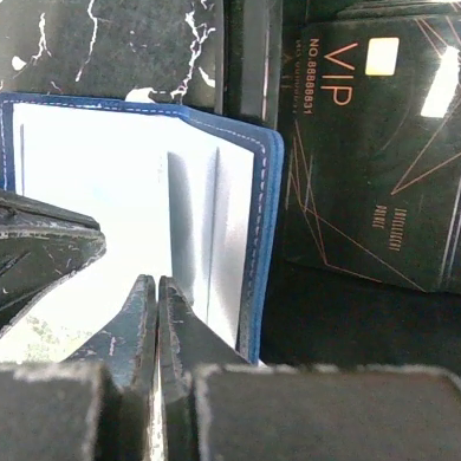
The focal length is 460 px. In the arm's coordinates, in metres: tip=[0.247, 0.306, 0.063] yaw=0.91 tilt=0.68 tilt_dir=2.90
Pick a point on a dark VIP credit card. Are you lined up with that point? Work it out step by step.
Dark VIP credit card: at (389, 89)
Where the gripper would land, going straight down: (191, 254)
Offset right in the image ≈ 0.066 m
Offset up in the image ≈ 0.062 m
Image right, in the arm's axes = (cos(yaw), sin(yaw)) = (cos(0.91), sin(0.91)) = (0.614, 0.790)
Image up, in the arm's axes = (-sin(yaw), cos(yaw)) = (-0.790, 0.614)
Move = offset right · image right + offset up · image up = 0.066 · (0.614, 0.790) + 0.062 · (-0.790, 0.614) = (-0.008, 0.090) m
Goal = tip + move = (0.247, 0.306) + (-0.008, 0.090) = (0.239, 0.396) m
Length of the move = √((-0.008)² + 0.090²) = 0.090 m
Lined up (within 0.02 m)? 0.090 ≥ 0.02, so no
